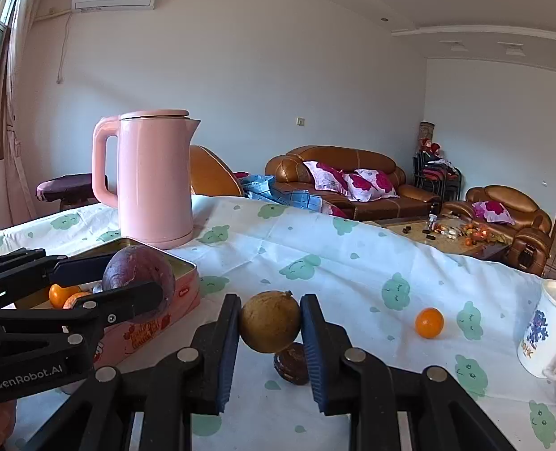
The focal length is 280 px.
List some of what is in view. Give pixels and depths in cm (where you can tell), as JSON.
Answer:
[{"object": "white mug", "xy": [552, 339]}, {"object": "round brown fruit", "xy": [269, 324], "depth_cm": 10.1}, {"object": "pink kettle", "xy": [155, 178], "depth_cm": 40.2}, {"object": "dark fruit", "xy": [292, 364], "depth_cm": 20.8}]

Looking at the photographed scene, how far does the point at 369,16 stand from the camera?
2.820 meters

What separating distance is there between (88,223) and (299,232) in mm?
419

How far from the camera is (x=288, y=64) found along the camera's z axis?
2.648 metres

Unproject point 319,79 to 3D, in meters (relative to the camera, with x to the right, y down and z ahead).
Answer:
(0.500, -1.711, 2.886)

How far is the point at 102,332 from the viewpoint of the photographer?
0.355 ft

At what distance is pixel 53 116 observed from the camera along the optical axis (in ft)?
5.463

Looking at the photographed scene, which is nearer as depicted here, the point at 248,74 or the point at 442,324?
the point at 442,324

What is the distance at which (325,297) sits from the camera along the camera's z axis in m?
0.344

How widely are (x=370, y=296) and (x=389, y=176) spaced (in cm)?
337.3

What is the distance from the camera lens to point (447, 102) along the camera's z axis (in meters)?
3.576

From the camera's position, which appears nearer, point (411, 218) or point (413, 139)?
point (411, 218)

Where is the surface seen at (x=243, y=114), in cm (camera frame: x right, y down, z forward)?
(-33.6, -111.8, 260.3)

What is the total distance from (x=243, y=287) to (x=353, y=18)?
153.67 inches

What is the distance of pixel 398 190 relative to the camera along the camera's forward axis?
3272 mm

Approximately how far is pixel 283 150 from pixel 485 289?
280.2cm

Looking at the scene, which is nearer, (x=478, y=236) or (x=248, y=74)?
(x=478, y=236)

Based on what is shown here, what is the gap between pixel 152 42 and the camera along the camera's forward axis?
6.266ft
